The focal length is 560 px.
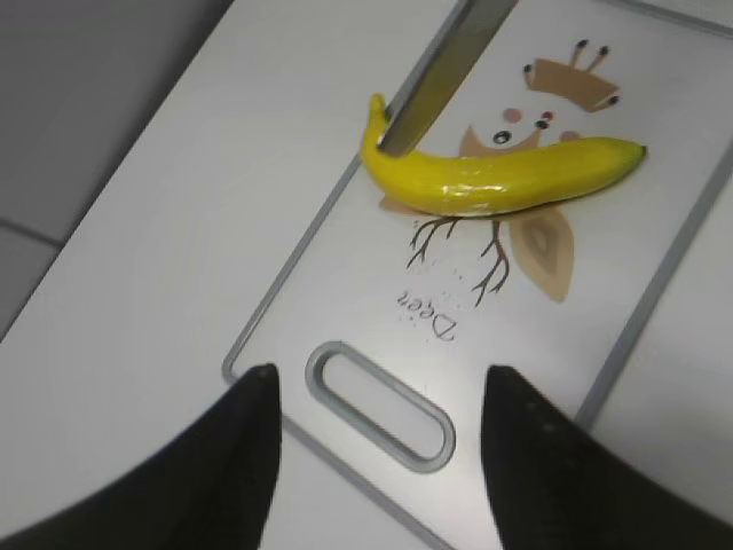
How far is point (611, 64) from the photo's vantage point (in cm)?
37.8

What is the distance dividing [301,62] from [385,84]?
80 millimetres

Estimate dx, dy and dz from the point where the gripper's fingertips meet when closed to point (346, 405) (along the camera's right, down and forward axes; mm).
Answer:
(-17, 64, 247)

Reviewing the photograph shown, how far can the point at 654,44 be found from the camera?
1.224ft

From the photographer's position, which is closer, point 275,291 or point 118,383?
point 275,291

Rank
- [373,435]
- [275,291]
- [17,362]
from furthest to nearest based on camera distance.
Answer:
[17,362] → [275,291] → [373,435]

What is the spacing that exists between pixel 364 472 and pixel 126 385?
20.1 cm

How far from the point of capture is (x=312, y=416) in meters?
0.370

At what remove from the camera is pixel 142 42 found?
484 millimetres

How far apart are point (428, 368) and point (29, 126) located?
0.356m

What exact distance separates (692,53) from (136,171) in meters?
0.428

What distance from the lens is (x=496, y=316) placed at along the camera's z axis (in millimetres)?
349

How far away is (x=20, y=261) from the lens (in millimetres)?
471

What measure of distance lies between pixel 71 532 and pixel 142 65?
0.500m

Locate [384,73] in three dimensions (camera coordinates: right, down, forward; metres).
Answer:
(0.011, -0.141, 0.433)

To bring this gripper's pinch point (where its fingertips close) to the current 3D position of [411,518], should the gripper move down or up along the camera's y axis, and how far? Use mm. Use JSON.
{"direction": "down", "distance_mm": 121}

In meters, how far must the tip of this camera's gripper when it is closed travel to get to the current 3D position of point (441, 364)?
0.238

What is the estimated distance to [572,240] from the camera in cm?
34.8

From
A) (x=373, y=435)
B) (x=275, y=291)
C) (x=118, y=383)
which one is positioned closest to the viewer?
(x=373, y=435)

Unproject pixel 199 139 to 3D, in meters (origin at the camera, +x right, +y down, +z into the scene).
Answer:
(-0.142, -0.100, 0.474)

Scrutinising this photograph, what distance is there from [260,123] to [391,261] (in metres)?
0.171

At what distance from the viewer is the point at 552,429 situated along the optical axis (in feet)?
0.296

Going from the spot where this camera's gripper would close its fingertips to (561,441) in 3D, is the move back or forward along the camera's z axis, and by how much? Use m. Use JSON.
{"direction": "back", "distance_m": 0.034}

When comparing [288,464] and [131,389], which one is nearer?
[288,464]

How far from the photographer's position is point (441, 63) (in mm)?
420

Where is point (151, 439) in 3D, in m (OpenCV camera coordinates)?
(-0.157, 0.131, 0.409)

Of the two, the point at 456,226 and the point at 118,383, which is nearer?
the point at 456,226
